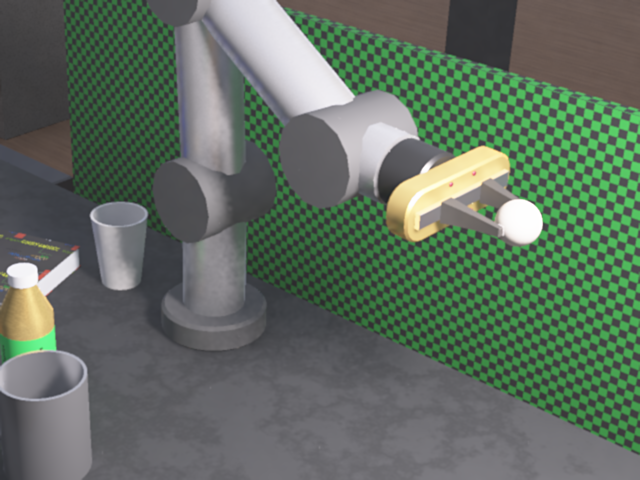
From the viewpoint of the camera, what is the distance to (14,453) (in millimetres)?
1158

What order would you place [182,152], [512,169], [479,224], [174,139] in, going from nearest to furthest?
[479,224], [182,152], [512,169], [174,139]

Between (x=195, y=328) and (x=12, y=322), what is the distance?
0.24m

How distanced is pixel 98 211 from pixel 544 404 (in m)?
0.64

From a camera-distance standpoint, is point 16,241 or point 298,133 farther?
point 16,241

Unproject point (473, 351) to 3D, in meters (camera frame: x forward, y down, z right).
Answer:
(1.607, 0.152, 0.209)

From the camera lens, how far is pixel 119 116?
192.8 centimetres

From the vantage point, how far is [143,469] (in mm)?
1211

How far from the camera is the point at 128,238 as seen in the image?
149.0 centimetres

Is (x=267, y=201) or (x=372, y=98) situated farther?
(x=267, y=201)

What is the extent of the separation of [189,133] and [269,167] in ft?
0.36

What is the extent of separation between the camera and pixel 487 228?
42.13 inches

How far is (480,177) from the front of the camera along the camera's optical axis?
44.60 inches

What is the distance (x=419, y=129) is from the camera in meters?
1.54

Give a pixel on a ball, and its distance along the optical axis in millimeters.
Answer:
(519,222), 1059 millimeters

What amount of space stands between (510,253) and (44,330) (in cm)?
60.5

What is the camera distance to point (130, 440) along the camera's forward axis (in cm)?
125.2

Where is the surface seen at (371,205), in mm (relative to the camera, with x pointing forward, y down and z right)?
(1637, -48, 72)
